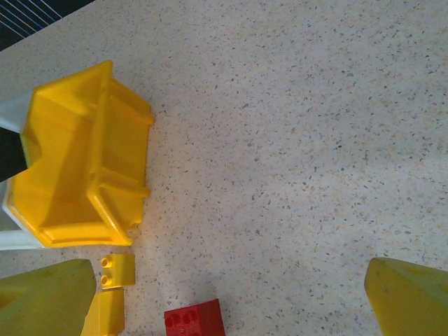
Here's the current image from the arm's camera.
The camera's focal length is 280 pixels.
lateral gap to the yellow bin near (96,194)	11 cm to the left
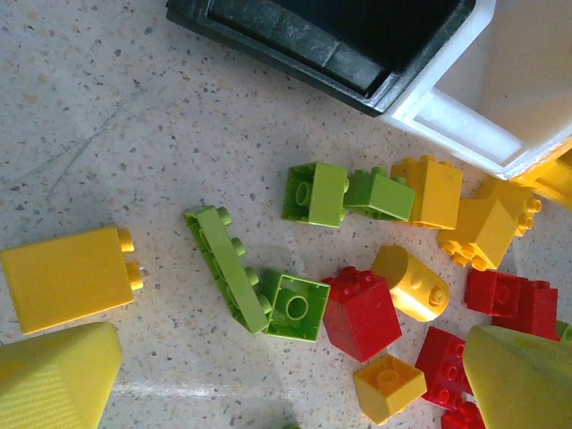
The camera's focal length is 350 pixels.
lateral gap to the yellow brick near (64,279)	8 cm to the left
